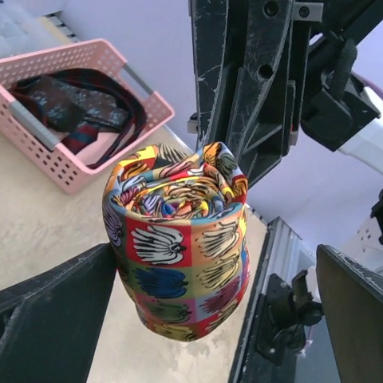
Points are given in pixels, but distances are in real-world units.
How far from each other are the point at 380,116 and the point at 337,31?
106mm

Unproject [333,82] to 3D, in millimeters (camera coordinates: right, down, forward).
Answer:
(120, -92, 278)

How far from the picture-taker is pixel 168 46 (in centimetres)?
78.8

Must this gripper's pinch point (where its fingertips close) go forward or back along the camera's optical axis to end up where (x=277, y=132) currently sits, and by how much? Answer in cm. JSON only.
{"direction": "forward", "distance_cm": 6.9}

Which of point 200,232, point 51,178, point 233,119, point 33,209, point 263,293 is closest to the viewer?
point 200,232

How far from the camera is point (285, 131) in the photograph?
0.22 m

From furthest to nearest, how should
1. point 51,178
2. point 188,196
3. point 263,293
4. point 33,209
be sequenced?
point 263,293
point 51,178
point 33,209
point 188,196

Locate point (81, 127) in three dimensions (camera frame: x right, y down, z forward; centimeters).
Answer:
(-19.5, -11.6, 64.7)

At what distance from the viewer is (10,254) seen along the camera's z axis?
1.564 feet

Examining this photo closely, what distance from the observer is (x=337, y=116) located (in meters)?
0.29

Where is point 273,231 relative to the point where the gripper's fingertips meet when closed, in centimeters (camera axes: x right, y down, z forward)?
(20.8, 8.2, 75.2)

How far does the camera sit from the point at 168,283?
12.9 centimetres

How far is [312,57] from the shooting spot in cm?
27.8

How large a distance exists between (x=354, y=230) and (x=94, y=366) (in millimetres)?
713

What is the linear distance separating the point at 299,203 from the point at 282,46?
0.76 metres

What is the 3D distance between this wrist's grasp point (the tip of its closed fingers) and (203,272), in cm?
2.2

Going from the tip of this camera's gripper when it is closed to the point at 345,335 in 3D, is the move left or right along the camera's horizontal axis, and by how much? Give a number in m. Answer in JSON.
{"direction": "right", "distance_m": 0.038}

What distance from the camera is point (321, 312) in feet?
2.06

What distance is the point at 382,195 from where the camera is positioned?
460 mm

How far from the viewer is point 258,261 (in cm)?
79.5

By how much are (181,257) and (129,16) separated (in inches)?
31.12

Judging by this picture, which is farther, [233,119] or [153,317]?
[233,119]

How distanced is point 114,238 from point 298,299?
588 mm

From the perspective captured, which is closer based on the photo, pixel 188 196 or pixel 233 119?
pixel 188 196

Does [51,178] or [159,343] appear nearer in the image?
[159,343]

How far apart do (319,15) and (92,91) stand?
22.47 inches

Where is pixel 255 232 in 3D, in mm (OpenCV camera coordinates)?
(158, 102, 843)
